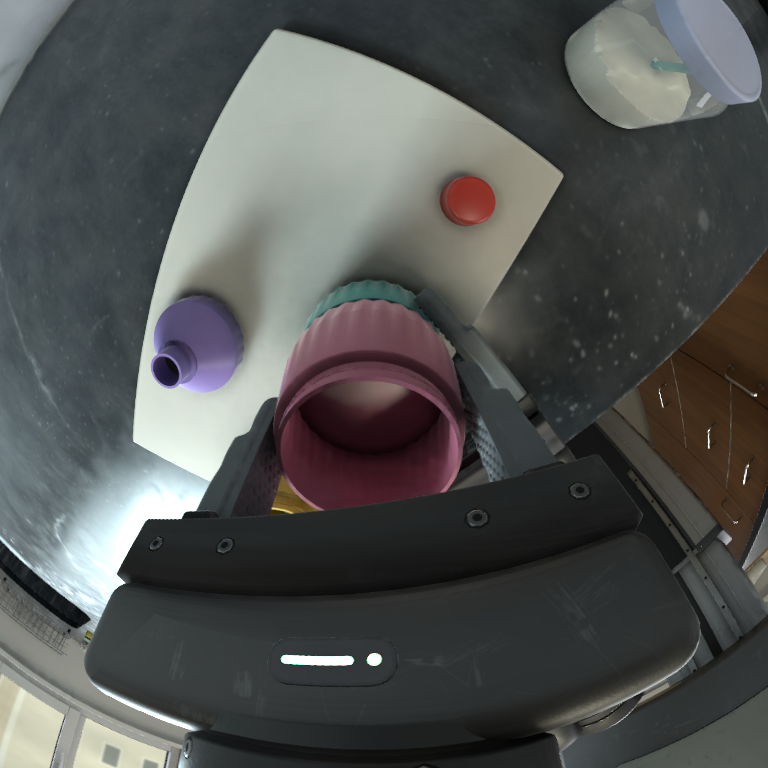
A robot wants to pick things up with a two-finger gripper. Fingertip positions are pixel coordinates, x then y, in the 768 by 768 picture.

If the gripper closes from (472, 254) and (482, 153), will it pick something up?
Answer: Yes

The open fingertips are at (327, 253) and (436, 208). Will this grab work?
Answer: No

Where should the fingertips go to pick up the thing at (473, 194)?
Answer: [[453, 161], [477, 241]]

